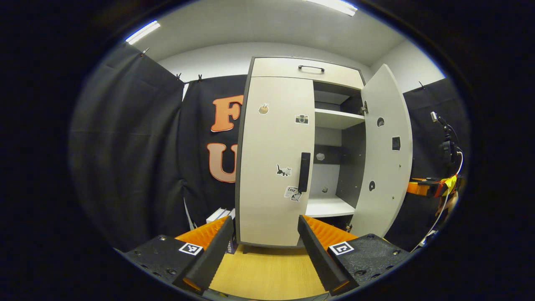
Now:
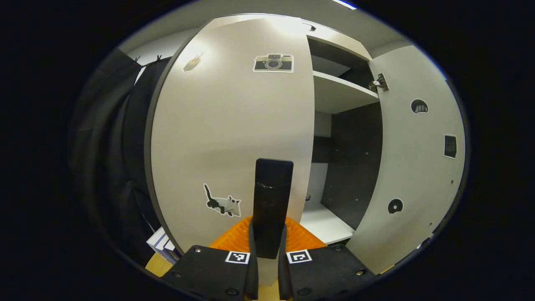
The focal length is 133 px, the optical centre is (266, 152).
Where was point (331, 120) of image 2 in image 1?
[341, 134]
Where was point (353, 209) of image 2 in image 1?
[354, 193]
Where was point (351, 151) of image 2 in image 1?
[352, 154]
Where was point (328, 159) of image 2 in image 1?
[339, 162]
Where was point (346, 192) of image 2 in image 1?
[350, 183]
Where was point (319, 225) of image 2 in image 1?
[331, 205]
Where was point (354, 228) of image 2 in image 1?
[354, 207]
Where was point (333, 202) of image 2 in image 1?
[342, 192]
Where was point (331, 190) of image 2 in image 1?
[341, 183]
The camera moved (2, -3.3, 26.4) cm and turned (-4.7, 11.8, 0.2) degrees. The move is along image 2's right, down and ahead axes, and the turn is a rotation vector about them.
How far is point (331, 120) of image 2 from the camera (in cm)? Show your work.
Same point in image 1: (341, 134)
Lens distortion: too large to triangulate
Depth by eye ≈ 52.3 cm
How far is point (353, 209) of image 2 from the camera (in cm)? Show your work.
Same point in image 1: (354, 193)
Lens distortion: too large to triangulate
Depth by eye ≈ 32.5 cm
